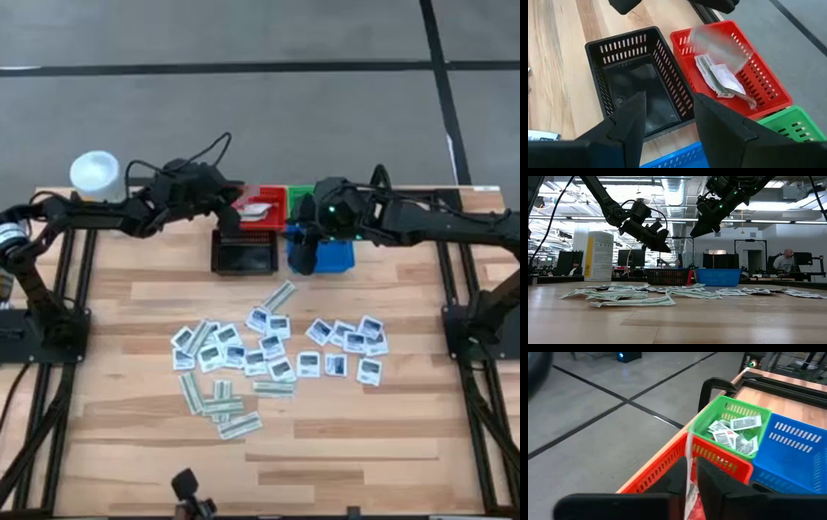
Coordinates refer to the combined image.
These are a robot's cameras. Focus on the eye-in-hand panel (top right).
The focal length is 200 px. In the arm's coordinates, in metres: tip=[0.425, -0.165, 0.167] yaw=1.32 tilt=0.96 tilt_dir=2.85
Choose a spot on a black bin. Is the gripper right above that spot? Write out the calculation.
Black bin: at (633, 78)
Where the gripper would land: (651, 156)
Error right in the image ≈ -0.029 m
Error up in the image ≈ 0.114 m
Image right, in the arm's axes = (cos(yaw), sin(yaw)) = (cos(1.32), sin(1.32)) = (0.248, 0.969)
Image up, in the arm's axes = (-sin(yaw), cos(yaw)) = (-0.969, 0.248)
Move = error right × image right + error up × image up = -0.029 × (0.248, 0.969) + 0.114 × (-0.969, 0.248) = (-0.118, 0.000) m
Target = tip + move = (0.425, -0.165) + (-0.118, 0.000) = (0.307, -0.165) m
Length of the move = √((-0.118)² + 0.000²) = 0.118 m
Lined up (within 0.02 m)? 0.118 ≥ 0.02, so no
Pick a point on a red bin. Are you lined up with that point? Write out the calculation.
Red bin: at (760, 78)
Where the gripper would land: (651, 156)
Error right in the image ≈ 0.156 m
Error up in the image ≈ 0.101 m
Image right, in the arm's axes = (cos(yaw), sin(yaw)) = (cos(1.32), sin(1.32)) = (0.248, 0.969)
Image up, in the arm's axes = (-sin(yaw), cos(yaw)) = (-0.969, 0.248)
Move = error right × image right + error up × image up = 0.156 × (0.248, 0.969) + 0.101 × (-0.969, 0.248) = (-0.059, 0.176) m
Target = tip + move = (0.425, -0.165) + (-0.059, 0.176) = (0.366, 0.011) m
Length of the move = √((-0.059)² + 0.176²) = 0.186 m
Lined up (within 0.02 m)? 0.186 ≥ 0.02, so no
